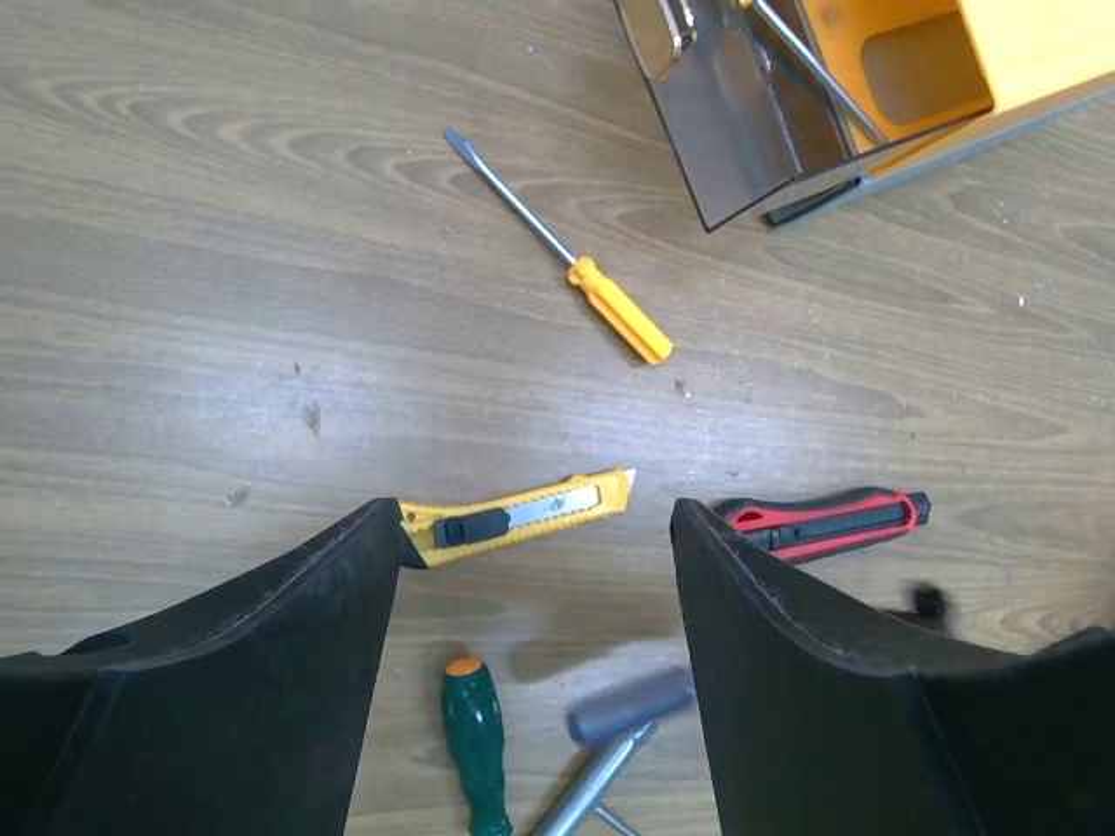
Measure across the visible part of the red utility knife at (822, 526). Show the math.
True size ≈ 3.0 cm
Opposite edges: (821, 500), (825, 554)
Size in the image = sqrt((825 - 821)^2 + (554 - 500)^2) = 54 px
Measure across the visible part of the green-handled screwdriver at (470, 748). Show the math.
True size ≈ 2.5 cm
Opposite edges: (449, 751), (503, 744)
Size in the image = sqrt((503 - 449)^2 + (751 - 744)^2) = 54 px
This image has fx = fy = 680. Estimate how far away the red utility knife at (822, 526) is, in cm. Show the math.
Depth = focal length * true size / size in the image = 680 * 3.0 / 54 = 37.8 cm
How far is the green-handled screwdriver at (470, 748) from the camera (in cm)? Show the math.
Depth = focal length * true size / size in the image = 680 * 2.5 / 54 = 31.5 cm
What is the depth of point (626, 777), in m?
0.356
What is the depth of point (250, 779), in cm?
8.0
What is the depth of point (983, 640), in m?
0.442
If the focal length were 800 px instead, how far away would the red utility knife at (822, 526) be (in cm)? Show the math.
Depth = focal length * true size / size in the image = 800 * 3.0 / 54 = 44.4 cm
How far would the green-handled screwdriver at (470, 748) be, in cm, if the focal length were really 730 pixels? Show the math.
Depth = focal length * true size / size in the image = 730 * 2.5 / 54 = 33.8 cm
